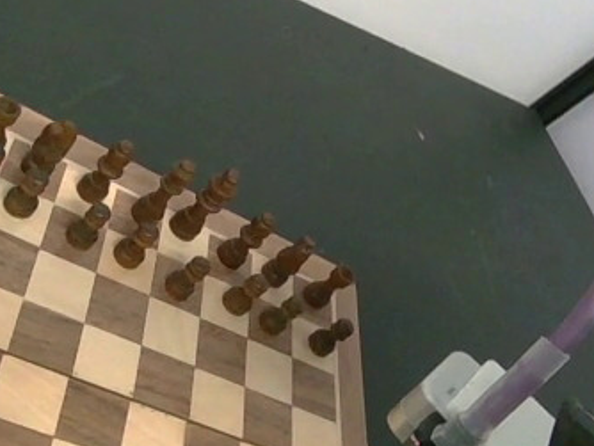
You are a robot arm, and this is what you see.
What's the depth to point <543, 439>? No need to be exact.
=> Around 25 centimetres.
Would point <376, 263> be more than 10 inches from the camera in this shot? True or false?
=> True
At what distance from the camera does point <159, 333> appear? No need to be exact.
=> The depth is 34 centimetres.
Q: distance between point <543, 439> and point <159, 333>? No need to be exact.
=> It's about 18 centimetres.
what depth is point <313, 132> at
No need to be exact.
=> Depth: 59 centimetres.
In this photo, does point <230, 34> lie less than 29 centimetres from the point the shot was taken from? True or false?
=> False
